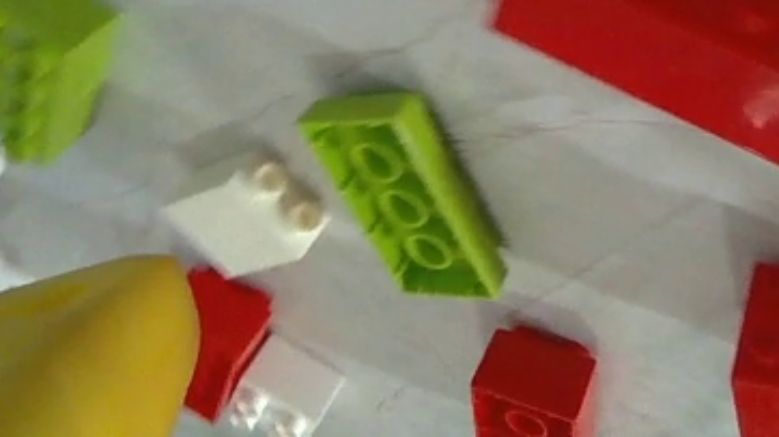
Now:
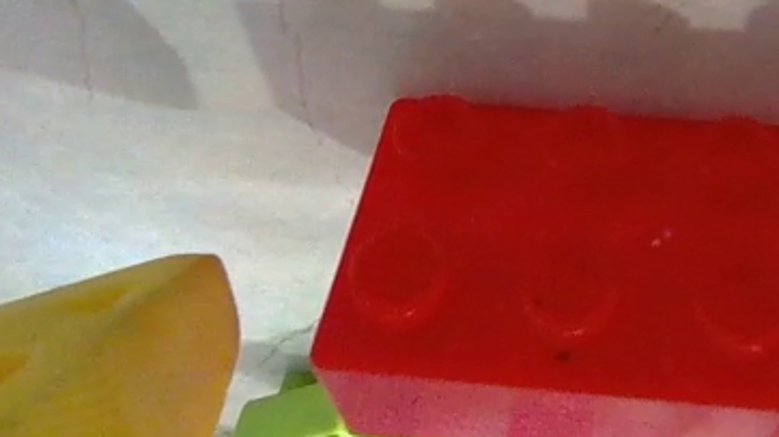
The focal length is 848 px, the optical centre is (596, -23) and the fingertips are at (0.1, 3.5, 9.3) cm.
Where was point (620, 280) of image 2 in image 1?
out of view
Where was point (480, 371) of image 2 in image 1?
out of view
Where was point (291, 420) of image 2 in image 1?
[359, 109]
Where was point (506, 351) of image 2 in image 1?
out of view
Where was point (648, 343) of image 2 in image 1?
[702, 8]
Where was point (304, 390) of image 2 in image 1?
[370, 97]
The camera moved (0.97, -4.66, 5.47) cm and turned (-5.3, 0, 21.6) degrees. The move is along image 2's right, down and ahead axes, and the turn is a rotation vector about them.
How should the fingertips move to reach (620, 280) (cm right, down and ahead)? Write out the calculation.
Match in image 1: out of view, so can't triangulate
Depth ~ 8.0 cm
Right of the camera = (x - centre x) * depth / focal length = (620 - 596) * 8.0 / 848 = 0.2 cm
Down from the camera = (y - centre y) * depth / focal length = (280 - (-23)) * 8.0 / 848 = 2.9 cm
Offset = (right, down, depth) - fingertips = (0.2, 2.9, 8.0) - (0.1, 3.5, 9.3) = (0.1, -0.6, -1.3) cm
Between the fingers? maybe
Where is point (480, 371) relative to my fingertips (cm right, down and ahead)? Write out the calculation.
Match in image 1: out of view, so can't triangulate
Depth ~ 7.6 cm
Right of the camera = (x - centre x) * depth / focal length = (480 - 596) * 7.6 / 848 = -1.0 cm
Down from the camera = (y - centre y) * depth / focal length = (371 - (-23)) * 7.6 / 848 = 3.5 cm
Offset = (right, down, depth) - fingertips = (-1.0, 3.5, 7.6) - (0.1, 3.5, 9.3) = (-1.1, 0.0, -1.7) cm
Between the fingers? yes
